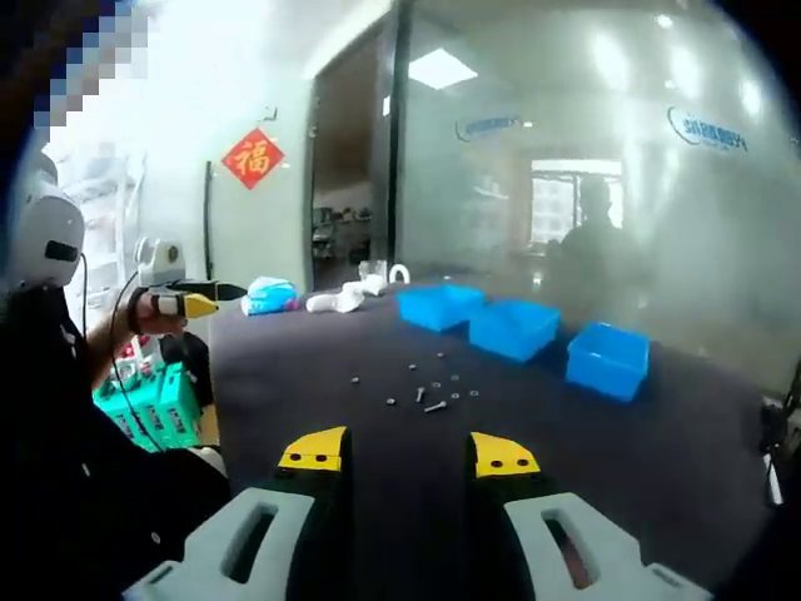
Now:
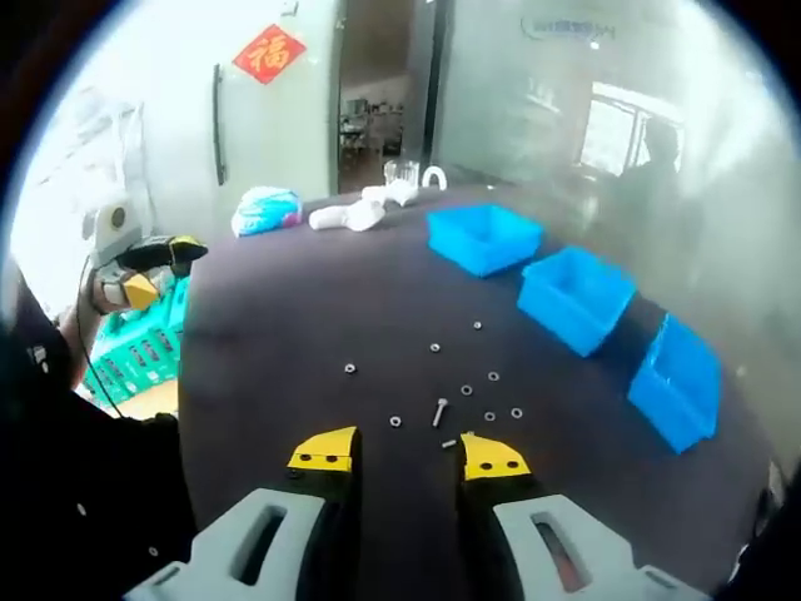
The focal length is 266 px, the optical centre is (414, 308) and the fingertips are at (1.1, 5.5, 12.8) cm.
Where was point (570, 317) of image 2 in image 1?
[508, 339]
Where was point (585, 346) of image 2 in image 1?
[523, 355]
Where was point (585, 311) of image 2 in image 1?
[519, 332]
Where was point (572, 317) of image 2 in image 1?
[509, 338]
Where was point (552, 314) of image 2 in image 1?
[495, 341]
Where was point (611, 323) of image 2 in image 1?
[543, 337]
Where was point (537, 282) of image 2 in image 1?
[479, 321]
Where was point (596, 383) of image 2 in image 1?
[539, 378]
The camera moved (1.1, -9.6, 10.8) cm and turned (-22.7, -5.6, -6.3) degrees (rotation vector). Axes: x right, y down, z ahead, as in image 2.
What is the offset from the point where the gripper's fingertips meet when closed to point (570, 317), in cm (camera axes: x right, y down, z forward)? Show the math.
Same point in image 1: (508, 339)
Lens distortion: significant, but it mostly cancels in the depth
With the camera's turn undone = (508, 339) rotated by (22.7, 5.6, 6.3) degrees = (543, 243)
Shift in y = 243 - 317 = -74 px
Pixels from centre = 243 - 308 = -65 px
Depth = (focal length * move down - pixels from centre * move ahead) / shift = (266 * (-9.6) - (-65) * 10.8) / (-74) = (-2553.6 - (-702)) / (-74) = -1851.6 / (-74) = 25.0 cm
Right of the camera ≈ 16.6 cm
Down from the camera ≈ 1.0 cm
From the fingertips = (right, down, depth) - fingertips = (16.6, 1.0, 25.0) - (1.1, 5.5, 12.8) = (15.5, -4.5, 12.2) cm
Would closing now pinch that exact spot? no
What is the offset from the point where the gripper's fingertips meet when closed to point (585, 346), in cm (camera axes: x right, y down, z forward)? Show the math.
Same point in image 1: (523, 355)
Lens distortion: significant, but it mostly cancels in the depth
With the camera's turn undone = (523, 355) rotated by (22.7, 5.6, 6.3) degrees = (555, 262)
Shift in y = 262 - 346 = -84 px
Pixels from centre = 262 - 308 = -46 px
Depth = (focal length * move down - pixels from centre * move ahead) / shift = (266 * (-9.6) - (-46) * 10.8) / (-84) = (-2553.6 - (-496.8)) / (-84) = -2056.8 / (-84) = 24.5 cm
Right of the camera ≈ 18.6 cm
Down from the camera ≈ 4.1 cm
From the fingertips = (right, down, depth) - fingertips = (18.6, 4.1, 24.5) - (1.1, 5.5, 12.8) = (17.5, -1.4, 11.7) cm
Would closing now pinch that exact spot? no
